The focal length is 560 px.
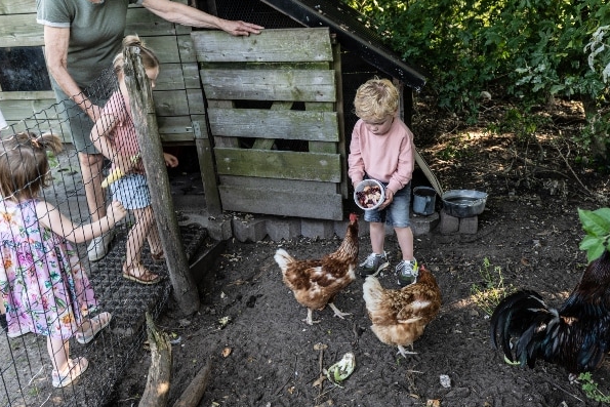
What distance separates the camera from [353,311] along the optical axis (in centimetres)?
396

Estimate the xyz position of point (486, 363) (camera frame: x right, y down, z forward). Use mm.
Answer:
(1082, 954, 3375)

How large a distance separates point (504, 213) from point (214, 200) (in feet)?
8.46

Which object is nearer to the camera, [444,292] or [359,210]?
[444,292]

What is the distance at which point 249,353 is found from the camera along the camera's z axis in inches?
144

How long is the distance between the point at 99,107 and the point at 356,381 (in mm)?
2477

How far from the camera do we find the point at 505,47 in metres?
4.73

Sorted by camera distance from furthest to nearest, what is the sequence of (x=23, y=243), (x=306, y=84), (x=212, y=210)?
1. (x=212, y=210)
2. (x=306, y=84)
3. (x=23, y=243)

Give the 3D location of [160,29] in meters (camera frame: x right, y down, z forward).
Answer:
(-1.13, -1.37, 4.41)

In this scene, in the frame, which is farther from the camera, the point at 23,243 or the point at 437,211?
the point at 437,211

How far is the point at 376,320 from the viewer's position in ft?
10.7

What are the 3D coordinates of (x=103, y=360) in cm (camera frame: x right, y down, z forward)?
(-126, 98, 352)

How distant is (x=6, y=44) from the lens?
4.91 m

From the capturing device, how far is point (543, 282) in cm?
407

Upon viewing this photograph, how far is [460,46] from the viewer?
544 cm

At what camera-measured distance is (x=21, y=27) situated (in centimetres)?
477

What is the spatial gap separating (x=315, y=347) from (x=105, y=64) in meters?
2.46

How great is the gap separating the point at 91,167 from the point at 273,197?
150 centimetres

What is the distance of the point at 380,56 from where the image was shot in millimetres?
3982

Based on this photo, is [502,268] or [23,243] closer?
[23,243]

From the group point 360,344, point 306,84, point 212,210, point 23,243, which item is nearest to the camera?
point 23,243

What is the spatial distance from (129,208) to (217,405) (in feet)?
4.84

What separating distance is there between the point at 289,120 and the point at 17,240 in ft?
7.11
